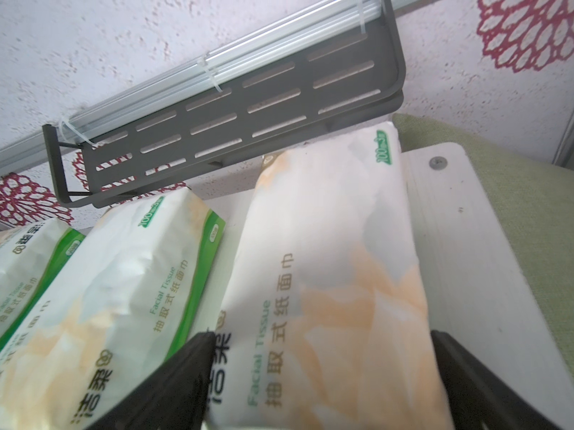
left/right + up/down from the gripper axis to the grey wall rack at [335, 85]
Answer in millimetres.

14 millimetres to the right, 84 millimetres up

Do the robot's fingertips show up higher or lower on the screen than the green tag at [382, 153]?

lower

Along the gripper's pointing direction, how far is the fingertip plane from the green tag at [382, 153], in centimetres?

5.9 centimetres

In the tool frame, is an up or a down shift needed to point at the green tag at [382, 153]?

up

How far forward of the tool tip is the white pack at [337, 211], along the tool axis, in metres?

0.033 metres

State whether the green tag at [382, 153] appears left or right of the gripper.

right

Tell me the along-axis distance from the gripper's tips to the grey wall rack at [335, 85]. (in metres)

0.254 metres

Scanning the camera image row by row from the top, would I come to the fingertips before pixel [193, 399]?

yes

